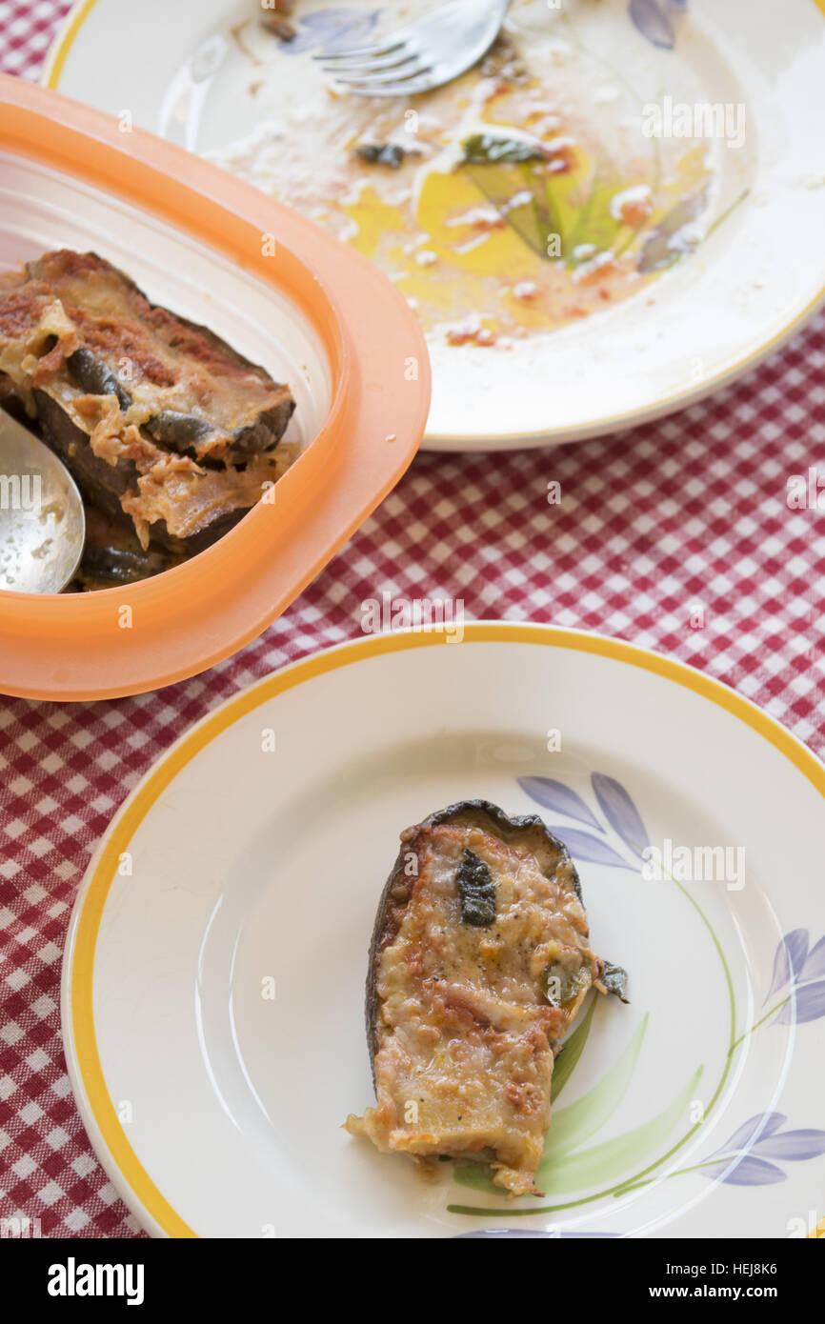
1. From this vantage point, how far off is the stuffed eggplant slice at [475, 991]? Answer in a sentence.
In camera coordinates, the stuffed eggplant slice at [475, 991] has a depth of 19.7 in.
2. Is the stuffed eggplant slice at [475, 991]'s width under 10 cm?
yes
